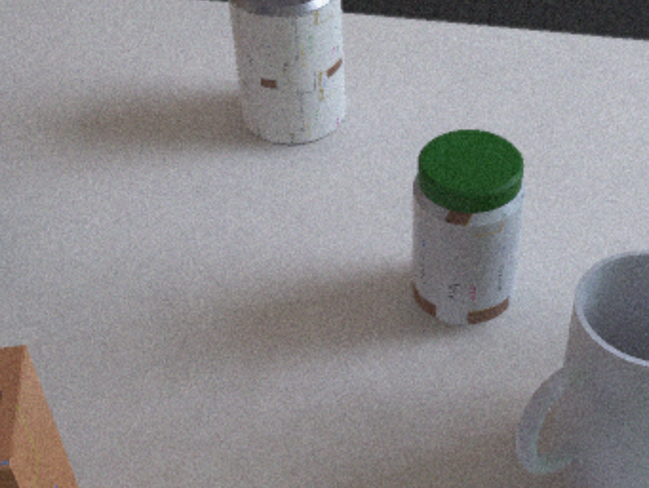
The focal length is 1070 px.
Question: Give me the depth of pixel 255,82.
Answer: 727 mm.

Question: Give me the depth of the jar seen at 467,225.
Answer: 567 mm.

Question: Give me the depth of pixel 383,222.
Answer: 696 mm.

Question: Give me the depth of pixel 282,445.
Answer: 571 mm.

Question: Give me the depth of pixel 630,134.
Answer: 750 mm.

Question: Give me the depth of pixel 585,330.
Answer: 475 mm.

